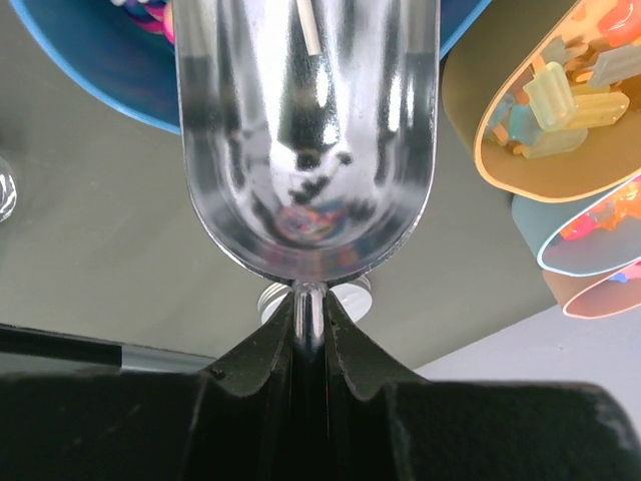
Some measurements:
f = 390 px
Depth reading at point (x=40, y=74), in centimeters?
About 13.4 cm from the camera.
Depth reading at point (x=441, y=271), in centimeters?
About 30.6 cm from the camera.
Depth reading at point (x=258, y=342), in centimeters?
About 9.2 cm from the camera.
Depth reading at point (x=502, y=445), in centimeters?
About 3.0 cm from the camera.
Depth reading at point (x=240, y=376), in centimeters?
About 6.9 cm from the camera.
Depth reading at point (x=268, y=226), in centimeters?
About 10.4 cm from the camera.
